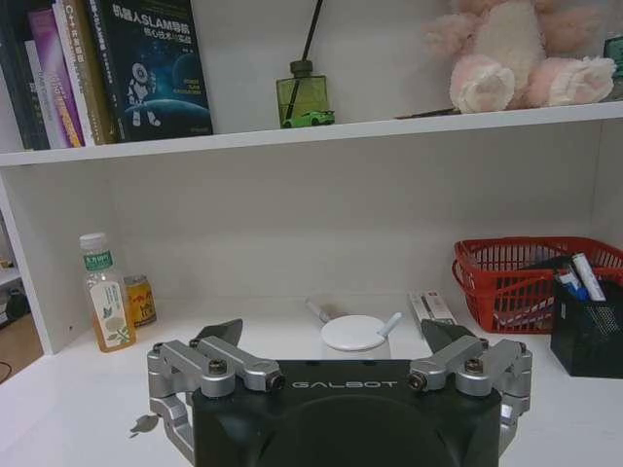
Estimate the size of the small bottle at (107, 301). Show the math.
Actual size ≈ 19.9 cm
Opposite edges: (93, 234), (118, 349)
Size in the image = √((118 − 93)² + (349 − 234)²) = 118 px
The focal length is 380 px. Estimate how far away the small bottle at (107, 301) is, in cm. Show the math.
Depth = focal length × actual size ÷ size in the image = 380 × 19.9 ÷ 118 = 64.1 cm
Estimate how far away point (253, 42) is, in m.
0.683
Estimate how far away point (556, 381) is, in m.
0.483
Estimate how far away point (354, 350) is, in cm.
41.4
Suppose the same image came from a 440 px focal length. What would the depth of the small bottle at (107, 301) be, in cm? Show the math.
Depth = focal length × actual size ÷ size in the image = 440 × 19.9 ÷ 118 = 74.2 cm
